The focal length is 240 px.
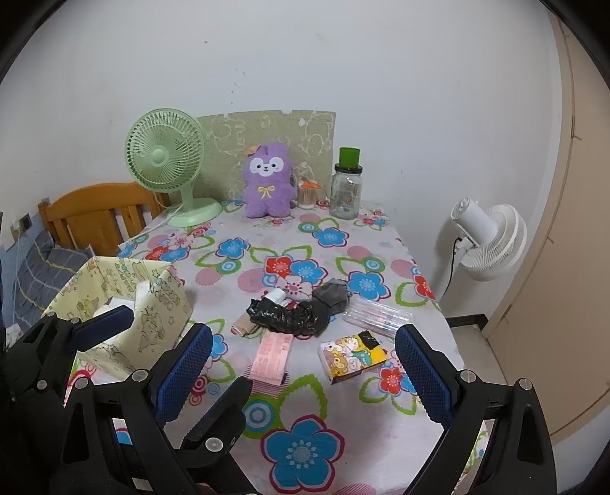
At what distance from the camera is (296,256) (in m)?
0.48

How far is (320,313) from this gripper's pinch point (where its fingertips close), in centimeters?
18.7

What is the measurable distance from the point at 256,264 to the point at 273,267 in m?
0.04

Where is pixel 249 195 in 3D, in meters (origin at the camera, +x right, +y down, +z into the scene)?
(-0.142, -0.174, 0.600)

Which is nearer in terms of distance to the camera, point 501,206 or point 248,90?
point 248,90

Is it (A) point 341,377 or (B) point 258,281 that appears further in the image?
(B) point 258,281

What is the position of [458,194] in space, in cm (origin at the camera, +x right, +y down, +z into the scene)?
(57.3, -24.5, 70.3)

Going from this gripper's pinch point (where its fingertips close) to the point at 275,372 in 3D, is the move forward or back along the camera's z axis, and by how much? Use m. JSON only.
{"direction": "forward", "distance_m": 0.133}

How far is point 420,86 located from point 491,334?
135.1 cm

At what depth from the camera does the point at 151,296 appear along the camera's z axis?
0.24 meters

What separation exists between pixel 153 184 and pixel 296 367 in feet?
1.73

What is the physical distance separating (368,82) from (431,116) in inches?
8.84

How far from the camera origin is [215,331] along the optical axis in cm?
31.6

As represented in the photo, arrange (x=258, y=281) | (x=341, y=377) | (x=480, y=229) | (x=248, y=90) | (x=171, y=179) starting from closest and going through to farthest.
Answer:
(x=341, y=377), (x=258, y=281), (x=171, y=179), (x=248, y=90), (x=480, y=229)

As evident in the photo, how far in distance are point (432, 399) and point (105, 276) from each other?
46.8 centimetres

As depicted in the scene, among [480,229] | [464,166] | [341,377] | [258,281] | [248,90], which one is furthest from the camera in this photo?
[464,166]

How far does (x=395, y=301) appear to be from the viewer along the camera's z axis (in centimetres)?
37.4

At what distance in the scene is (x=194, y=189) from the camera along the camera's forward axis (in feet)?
2.35

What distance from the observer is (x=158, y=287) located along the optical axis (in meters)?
0.25

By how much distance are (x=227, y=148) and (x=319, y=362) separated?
2.134 ft

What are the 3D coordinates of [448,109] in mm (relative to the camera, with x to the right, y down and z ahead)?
(467, -488, 531)

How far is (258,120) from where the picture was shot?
0.59 m

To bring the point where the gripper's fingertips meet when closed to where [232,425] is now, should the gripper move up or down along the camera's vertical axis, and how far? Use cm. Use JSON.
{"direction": "down", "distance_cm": 3.8}

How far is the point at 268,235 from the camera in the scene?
544 millimetres

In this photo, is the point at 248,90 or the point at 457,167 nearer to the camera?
the point at 248,90

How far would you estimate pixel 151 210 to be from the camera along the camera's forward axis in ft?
2.31

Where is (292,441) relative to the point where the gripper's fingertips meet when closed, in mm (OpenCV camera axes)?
(-13, 156, 68)
